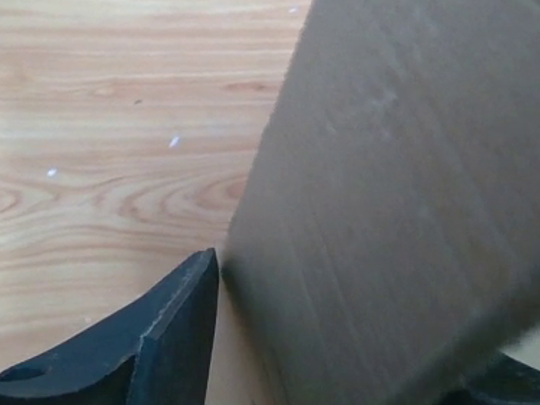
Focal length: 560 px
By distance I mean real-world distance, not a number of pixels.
Say how far pixel x=156, y=49 is from pixel x=231, y=157.
roughly 0.080 m
Say how far pixel x=517, y=104 is from pixel x=481, y=33.
roughly 0.010 m
Say how far pixel x=113, y=224 is from pixel x=316, y=111.
roughly 0.203 m
Determine whether pixel x=156, y=49 is positioned farther from the camera than pixel x=375, y=88.
yes
what depth is pixel x=481, y=33 at
roughly 0.064 m
Work out how far pixel x=517, y=104 is from the camera's viewpoint.
roughly 0.060 m
Check: pixel x=231, y=157 nearer than 0.1 m to camera?
no
Say the depth of pixel x=316, y=111.
roughly 0.102 m
